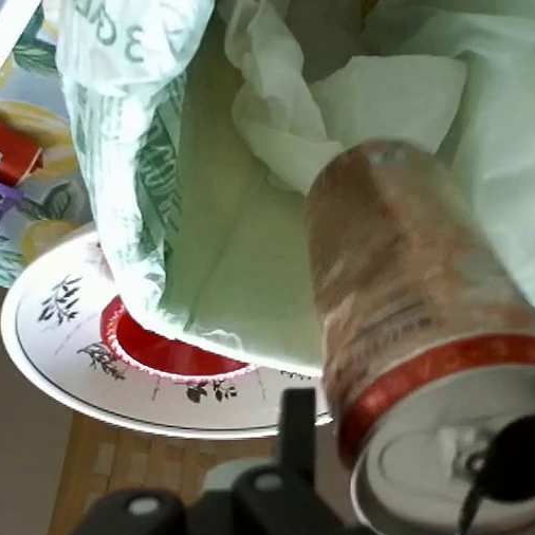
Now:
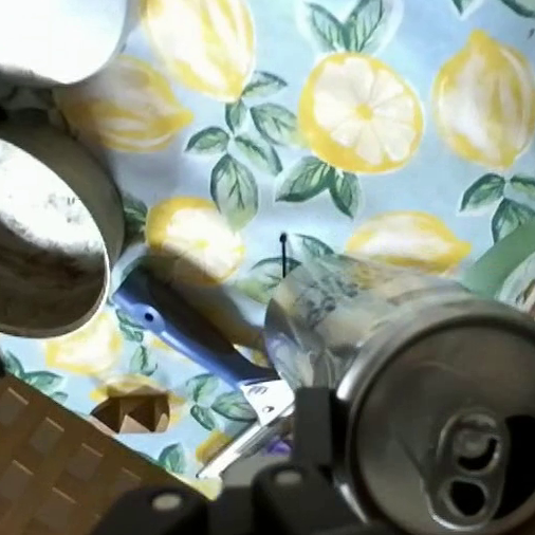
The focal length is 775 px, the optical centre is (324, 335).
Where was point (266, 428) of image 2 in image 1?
out of view
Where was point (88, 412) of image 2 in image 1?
out of view
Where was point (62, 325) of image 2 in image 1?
out of view
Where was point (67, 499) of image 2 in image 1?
out of view
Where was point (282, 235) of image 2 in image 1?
out of view
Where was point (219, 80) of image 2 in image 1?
out of view
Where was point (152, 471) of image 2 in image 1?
out of view
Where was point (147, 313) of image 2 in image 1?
out of view
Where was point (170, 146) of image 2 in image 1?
out of view
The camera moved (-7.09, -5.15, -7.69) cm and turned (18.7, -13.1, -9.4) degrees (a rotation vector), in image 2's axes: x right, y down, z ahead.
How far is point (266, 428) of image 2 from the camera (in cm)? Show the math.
Match in image 1: out of view, so can't triangulate
Depth ~ 65.0 cm
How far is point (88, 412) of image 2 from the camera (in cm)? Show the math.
Match in image 1: out of view, so can't triangulate
Depth ~ 69.5 cm
